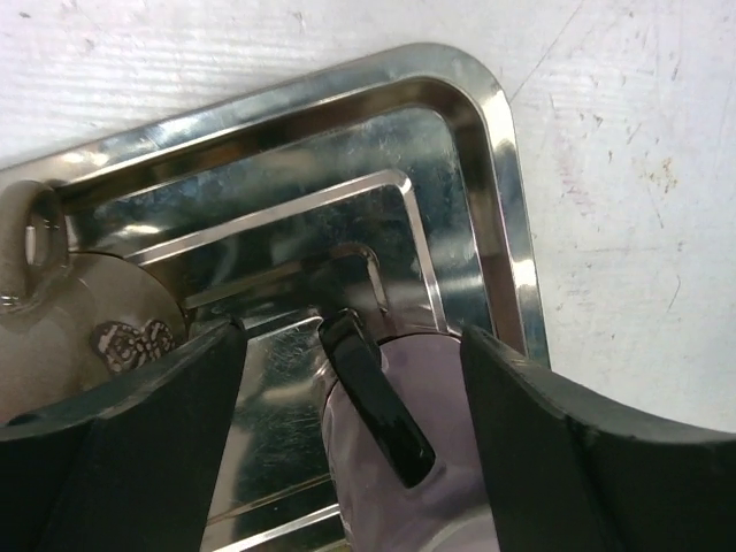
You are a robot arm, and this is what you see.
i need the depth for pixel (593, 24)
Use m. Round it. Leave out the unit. 0.18
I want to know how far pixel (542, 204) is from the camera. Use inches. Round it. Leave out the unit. 8
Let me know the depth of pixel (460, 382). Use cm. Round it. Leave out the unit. 16
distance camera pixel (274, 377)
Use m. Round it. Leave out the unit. 0.20
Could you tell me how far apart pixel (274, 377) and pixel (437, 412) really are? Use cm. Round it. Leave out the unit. 8
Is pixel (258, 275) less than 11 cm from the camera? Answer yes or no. No
